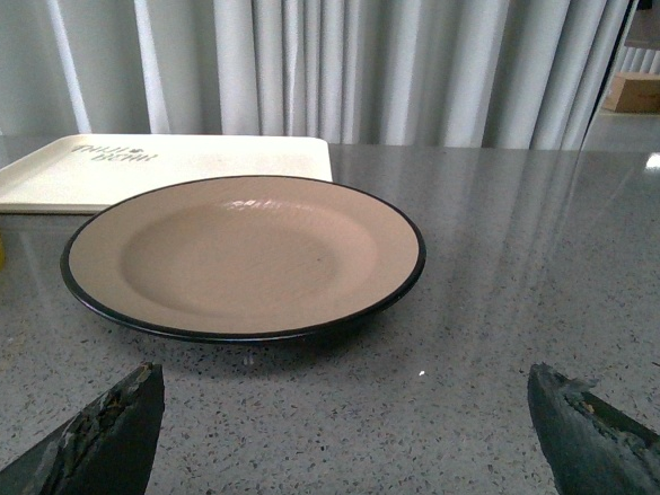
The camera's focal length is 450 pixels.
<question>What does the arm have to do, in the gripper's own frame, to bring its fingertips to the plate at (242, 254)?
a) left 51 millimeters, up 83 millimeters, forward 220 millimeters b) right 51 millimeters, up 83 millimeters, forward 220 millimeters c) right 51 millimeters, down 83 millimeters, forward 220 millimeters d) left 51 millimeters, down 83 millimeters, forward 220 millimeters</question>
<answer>d) left 51 millimeters, down 83 millimeters, forward 220 millimeters</answer>
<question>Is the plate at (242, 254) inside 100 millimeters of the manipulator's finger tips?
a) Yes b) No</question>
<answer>b) No</answer>
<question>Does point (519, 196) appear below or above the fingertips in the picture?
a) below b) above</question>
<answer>b) above</answer>
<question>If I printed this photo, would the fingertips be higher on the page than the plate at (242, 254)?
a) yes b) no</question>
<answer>b) no</answer>
